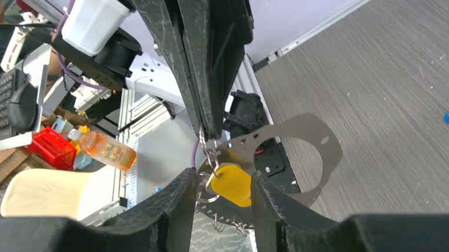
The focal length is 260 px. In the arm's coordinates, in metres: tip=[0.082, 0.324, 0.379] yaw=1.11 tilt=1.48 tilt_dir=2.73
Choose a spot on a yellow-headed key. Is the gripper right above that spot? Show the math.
Yellow-headed key: pixel (231, 185)
Going straight down, the gripper lands at: (227, 179)
Gap right in the image ≈ -0.001 m
Gap up in the image ≈ 0.000 m
Image right, in the arm's axes = (cos(yaw), sin(yaw)) = (cos(1.11), sin(1.11)) = (0.445, 0.896)
Image up, in the arm's axes = (-sin(yaw), cos(yaw)) = (-0.896, 0.445)
Move = gap right × image right + gap up × image up = -0.001 × (0.445, 0.896) + 0.000 × (-0.896, 0.445) = (0.000, -0.001) m
New position = tip + move = (0.082, 0.324) + (0.000, -0.001) = (0.082, 0.323) m
Length of the move = √(0.000² + (-0.001)²) = 0.001 m
Lined up (within 0.02 m)? 0.001 < 0.02, so yes
